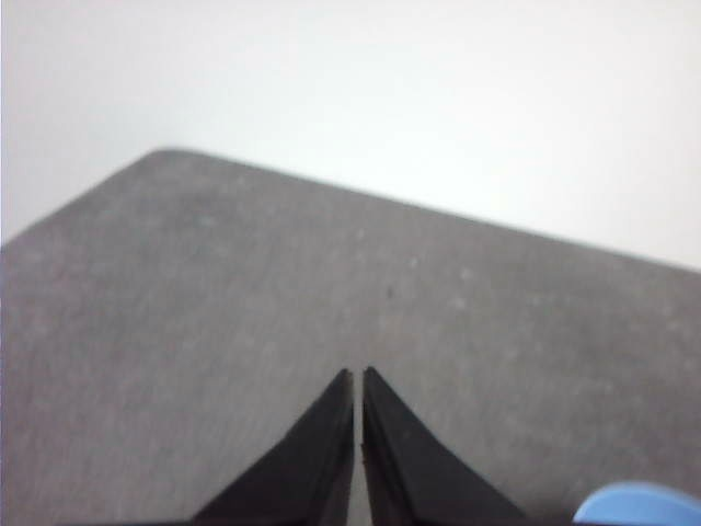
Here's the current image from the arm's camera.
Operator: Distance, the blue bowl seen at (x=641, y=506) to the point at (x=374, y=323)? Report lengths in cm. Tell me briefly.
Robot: Just about 24.3 centimetres.
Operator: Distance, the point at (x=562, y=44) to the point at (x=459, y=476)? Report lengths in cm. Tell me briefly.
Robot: Just about 68.3 centimetres.
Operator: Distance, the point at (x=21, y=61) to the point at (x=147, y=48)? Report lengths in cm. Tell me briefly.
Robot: Just about 18.1 centimetres.
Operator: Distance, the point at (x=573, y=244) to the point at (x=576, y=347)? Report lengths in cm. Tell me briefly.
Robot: Just about 31.2 centimetres.
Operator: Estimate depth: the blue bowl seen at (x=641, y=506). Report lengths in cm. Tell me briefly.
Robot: About 28.0 centimetres from the camera.
